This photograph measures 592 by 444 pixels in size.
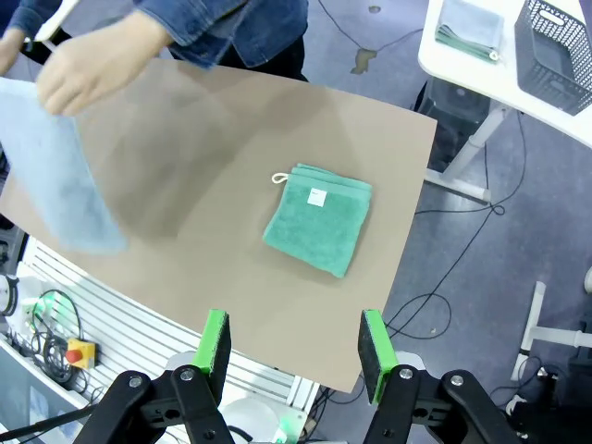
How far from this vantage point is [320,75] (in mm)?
1722

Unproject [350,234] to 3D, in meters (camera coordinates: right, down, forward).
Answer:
(0.097, 0.012, 0.612)

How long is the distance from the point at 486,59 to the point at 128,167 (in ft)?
3.124

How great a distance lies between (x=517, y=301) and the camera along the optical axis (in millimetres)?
1383

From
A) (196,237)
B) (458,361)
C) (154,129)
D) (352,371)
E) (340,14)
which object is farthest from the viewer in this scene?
(340,14)

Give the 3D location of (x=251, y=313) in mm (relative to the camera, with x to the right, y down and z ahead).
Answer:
(-91, 166, 639)

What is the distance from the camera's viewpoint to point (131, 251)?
27.34 inches

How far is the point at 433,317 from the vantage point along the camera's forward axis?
56.41 inches

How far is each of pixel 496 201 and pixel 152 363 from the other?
5.398 feet

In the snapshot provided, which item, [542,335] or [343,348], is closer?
[343,348]

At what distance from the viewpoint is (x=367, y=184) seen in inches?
24.71

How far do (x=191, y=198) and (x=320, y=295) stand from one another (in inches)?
13.45

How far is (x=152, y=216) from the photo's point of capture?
70.5 centimetres

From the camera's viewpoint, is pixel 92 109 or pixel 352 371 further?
pixel 92 109

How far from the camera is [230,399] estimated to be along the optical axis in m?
0.727

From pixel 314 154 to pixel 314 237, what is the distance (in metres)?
0.183

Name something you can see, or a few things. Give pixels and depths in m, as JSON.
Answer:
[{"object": "side table", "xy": [509, 81], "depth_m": 0.686}]

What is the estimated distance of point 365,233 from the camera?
0.646 m
